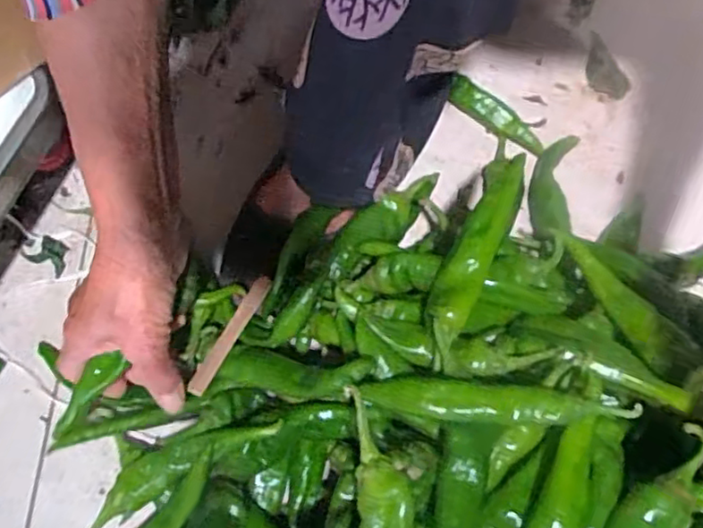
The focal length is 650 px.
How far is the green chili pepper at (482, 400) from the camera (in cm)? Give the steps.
Edge pixels: (358, 393), (642, 413)
Actual size ≈ 14.9 cm
Size in pixels = √((642 − 358)² + (413 − 393)²) = 285 px
Depth = focal length × actual size / size in pixels = 650 × 14.9 / 285 = 34.0 cm
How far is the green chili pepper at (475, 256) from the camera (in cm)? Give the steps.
Edge pixels: (519, 154), (434, 369)
Actual size ≈ 14.0 cm
Size in pixels = √((519 − 434)² + (369 − 154)²) = 231 px
Depth = focal length × actual size / size in pixels = 650 × 14.0 / 231 = 39.4 cm
